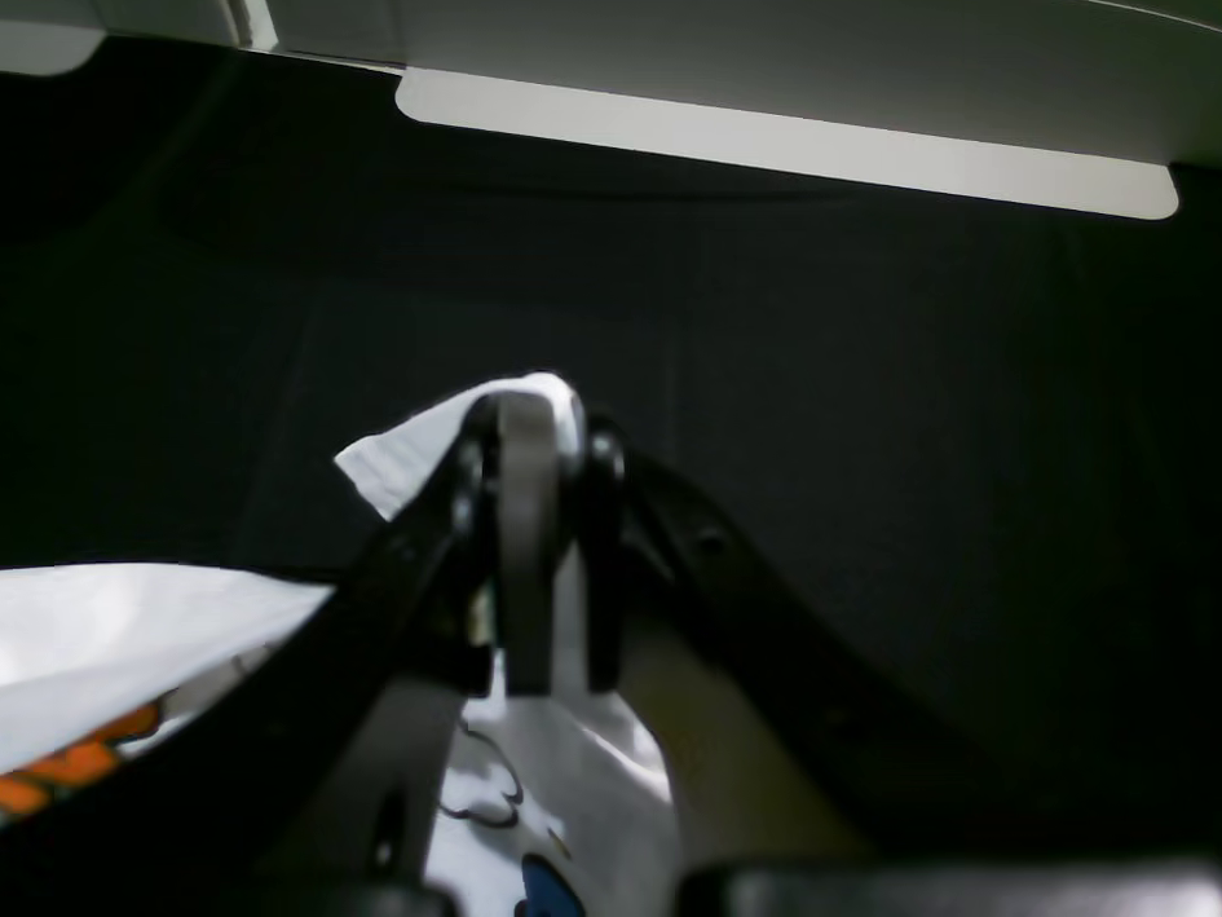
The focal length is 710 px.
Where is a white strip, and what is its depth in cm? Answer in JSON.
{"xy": [801, 145], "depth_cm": 48.8}
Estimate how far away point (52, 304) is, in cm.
38.7
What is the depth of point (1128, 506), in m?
0.378
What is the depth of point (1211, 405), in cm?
40.8
